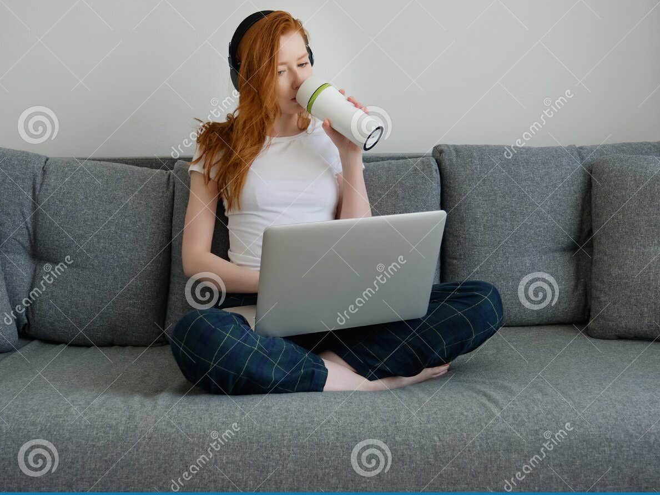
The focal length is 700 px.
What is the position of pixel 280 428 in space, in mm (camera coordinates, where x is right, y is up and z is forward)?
(-87, -315, 1225)

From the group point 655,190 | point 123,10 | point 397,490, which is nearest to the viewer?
point 397,490

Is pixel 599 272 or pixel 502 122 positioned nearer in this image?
pixel 599 272

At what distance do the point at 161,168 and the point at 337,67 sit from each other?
2.19 feet

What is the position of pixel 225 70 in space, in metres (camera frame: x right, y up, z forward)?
(-0.34, 0.57, 2.20)

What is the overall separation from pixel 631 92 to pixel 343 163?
47.1 inches

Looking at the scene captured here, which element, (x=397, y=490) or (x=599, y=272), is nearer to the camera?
(x=397, y=490)

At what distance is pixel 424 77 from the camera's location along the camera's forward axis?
2.27 meters

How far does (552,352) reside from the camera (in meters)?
1.65

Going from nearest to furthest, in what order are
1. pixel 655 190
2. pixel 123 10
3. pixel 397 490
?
pixel 397 490
pixel 655 190
pixel 123 10

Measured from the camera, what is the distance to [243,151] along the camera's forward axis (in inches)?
66.8

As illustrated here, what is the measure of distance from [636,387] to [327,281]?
634 millimetres

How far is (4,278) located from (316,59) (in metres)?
1.16

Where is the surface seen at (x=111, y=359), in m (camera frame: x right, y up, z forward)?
(-0.53, -0.27, 1.67)

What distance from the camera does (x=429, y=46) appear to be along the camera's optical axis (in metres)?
2.26

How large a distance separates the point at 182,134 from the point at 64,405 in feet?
3.78

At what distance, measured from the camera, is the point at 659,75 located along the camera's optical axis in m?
2.32

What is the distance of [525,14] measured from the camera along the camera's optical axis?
226cm

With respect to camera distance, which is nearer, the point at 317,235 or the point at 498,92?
the point at 317,235

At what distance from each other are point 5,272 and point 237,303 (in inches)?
25.5

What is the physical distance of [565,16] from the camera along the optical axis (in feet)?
7.46

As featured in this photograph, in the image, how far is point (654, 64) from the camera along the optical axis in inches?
91.2

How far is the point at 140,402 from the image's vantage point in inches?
51.6
